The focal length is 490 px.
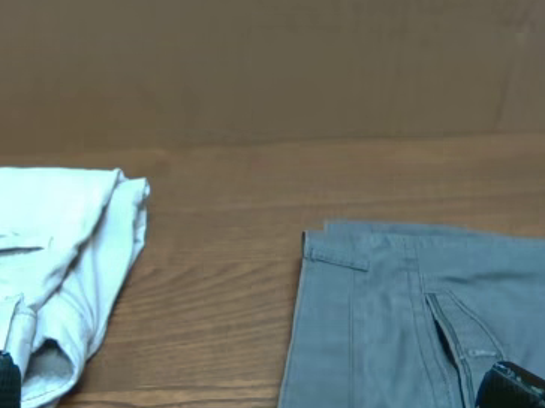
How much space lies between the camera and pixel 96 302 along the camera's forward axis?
1.065 ft

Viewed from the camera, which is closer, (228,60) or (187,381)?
(187,381)

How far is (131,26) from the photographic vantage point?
52.6cm

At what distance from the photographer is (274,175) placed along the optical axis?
1.770 feet

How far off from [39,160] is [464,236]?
1.559 ft

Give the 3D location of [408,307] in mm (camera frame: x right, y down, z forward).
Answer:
(96, 74, 350)

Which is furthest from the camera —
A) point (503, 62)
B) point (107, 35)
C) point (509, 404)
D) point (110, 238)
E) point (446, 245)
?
point (503, 62)

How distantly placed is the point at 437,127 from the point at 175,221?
37.2 cm

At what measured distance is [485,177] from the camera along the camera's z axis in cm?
53.9

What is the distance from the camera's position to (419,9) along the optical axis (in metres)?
0.554

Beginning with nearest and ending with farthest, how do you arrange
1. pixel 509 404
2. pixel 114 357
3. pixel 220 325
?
pixel 509 404 < pixel 114 357 < pixel 220 325

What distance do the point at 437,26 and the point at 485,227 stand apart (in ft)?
0.832

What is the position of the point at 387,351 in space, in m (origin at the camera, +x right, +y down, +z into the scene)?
(0.074, 0.097, 0.319)

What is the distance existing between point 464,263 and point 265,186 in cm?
21.7

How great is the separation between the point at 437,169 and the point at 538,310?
0.769 feet

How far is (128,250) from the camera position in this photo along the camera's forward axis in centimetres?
37.6

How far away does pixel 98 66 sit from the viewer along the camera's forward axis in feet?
1.788

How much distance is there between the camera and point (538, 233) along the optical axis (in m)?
0.443

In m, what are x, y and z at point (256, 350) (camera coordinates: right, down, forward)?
(-0.011, 0.096, 0.319)

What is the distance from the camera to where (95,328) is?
1.020ft

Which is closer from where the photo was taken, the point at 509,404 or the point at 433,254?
the point at 509,404

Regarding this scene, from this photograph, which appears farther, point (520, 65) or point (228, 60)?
point (520, 65)

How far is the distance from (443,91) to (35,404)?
1.804 feet
